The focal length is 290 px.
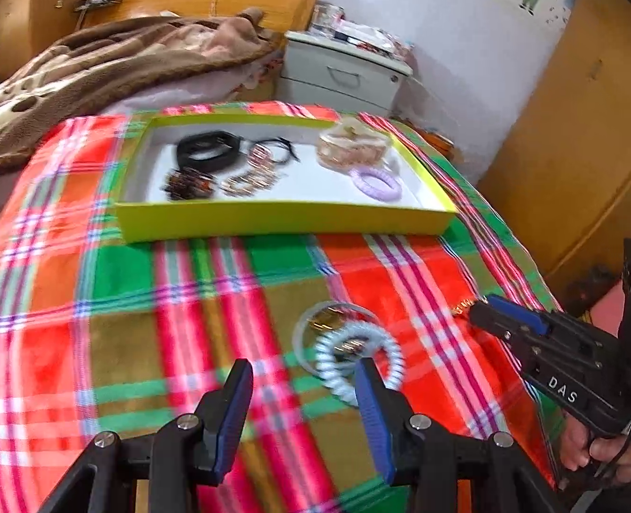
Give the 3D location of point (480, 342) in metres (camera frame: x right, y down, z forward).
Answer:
(0.133, 0.064, 0.197)

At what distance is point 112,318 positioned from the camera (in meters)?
0.133

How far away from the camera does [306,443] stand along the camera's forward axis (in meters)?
0.122

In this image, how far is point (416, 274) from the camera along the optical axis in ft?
0.729

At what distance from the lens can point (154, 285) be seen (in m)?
0.156

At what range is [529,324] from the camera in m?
0.170

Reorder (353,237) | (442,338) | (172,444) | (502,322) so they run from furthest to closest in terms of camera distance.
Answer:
(353,237), (442,338), (502,322), (172,444)

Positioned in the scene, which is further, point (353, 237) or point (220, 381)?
point (353, 237)

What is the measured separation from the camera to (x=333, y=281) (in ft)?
0.633

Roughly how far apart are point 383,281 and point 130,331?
170 mm

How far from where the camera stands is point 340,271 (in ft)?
0.660

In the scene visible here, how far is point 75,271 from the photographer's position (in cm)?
14.3

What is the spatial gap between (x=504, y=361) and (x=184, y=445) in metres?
0.235

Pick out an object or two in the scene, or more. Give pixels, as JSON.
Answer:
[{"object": "thin silvery bangle", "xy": [303, 324]}, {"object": "pale blue coil hair tie", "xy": [356, 361]}]

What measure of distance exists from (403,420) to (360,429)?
70 mm

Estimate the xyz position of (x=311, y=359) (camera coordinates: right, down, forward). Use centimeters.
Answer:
(-0.2, 5.7, 15.3)

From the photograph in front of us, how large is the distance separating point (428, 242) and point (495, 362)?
124 millimetres

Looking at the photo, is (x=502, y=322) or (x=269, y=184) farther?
(x=269, y=184)
